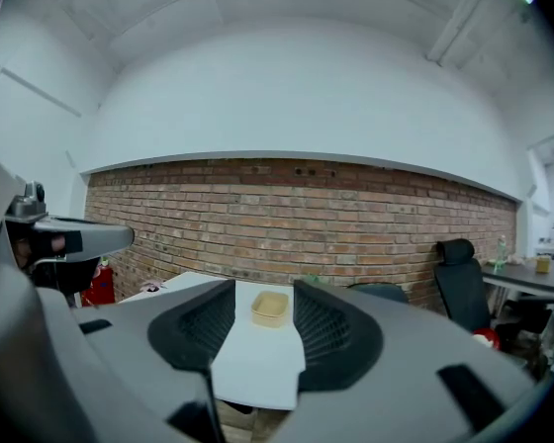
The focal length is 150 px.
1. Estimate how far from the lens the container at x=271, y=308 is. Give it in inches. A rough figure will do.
The container at x=271, y=308 sits about 21 inches away.
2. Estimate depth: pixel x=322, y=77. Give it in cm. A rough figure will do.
About 64 centimetres.
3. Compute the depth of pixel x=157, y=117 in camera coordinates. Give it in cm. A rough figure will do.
Around 69 centimetres.
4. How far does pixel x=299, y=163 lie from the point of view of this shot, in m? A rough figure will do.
Estimated at 0.78 metres.
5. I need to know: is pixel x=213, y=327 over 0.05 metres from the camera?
yes
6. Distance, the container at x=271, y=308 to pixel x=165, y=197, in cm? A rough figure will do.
Around 91 centimetres, point to point.
